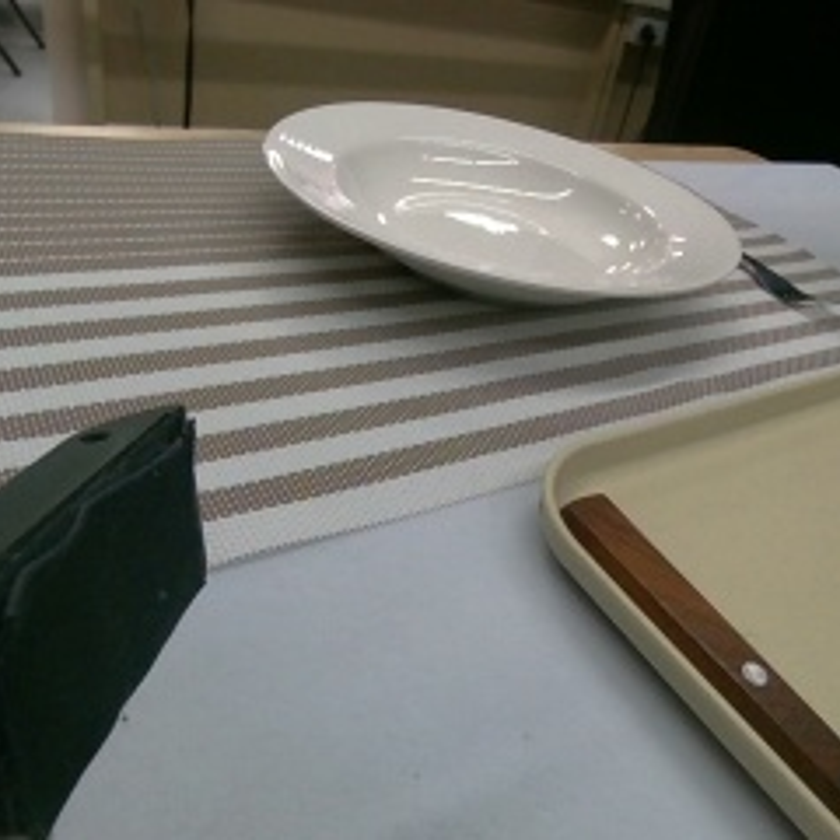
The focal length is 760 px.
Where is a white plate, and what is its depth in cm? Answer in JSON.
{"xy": [505, 208], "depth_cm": 39.4}
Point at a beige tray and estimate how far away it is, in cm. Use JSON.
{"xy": [789, 488], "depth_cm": 25.0}
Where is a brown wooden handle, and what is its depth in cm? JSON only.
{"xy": [635, 565], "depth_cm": 18.7}
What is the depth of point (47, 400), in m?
0.21
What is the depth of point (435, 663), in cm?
16.8
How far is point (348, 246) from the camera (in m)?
0.33
